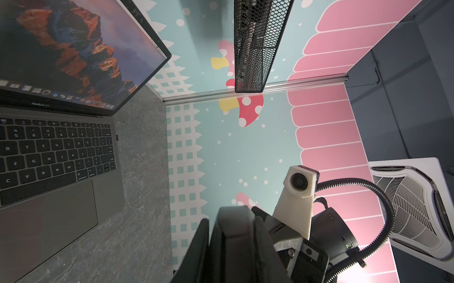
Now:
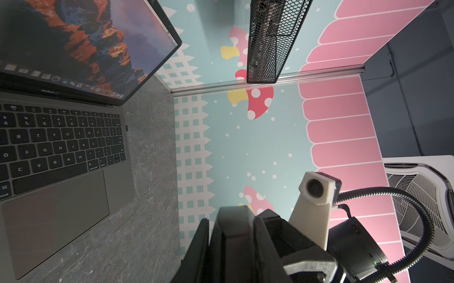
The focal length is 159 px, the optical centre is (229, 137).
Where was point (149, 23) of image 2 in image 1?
[138, 39]
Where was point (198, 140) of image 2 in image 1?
[190, 147]
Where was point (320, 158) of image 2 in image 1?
[310, 162]
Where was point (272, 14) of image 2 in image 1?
[255, 30]
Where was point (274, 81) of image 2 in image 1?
[261, 90]
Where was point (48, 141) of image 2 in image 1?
[36, 152]
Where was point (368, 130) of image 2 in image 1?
[353, 135]
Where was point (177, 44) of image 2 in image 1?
[167, 57]
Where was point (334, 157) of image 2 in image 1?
[323, 162]
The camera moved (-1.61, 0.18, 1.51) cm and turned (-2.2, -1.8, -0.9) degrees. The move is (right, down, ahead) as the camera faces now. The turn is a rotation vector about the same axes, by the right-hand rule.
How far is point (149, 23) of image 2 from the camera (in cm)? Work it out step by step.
In image 1: (138, 39)
Lens distortion: small, but non-square pixels can throw off triangulation
Depth by eye ≈ 26.2 cm
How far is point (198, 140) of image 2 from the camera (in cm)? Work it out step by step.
In image 1: (190, 147)
Lens distortion: small
Without the rotation = (190, 147) rotated by (2.2, 1.8, 0.9) degrees = (195, 140)
Shift in x = 195 − 198 = -3 px, too small to triangulate
Depth by eye ≈ 78.2 cm
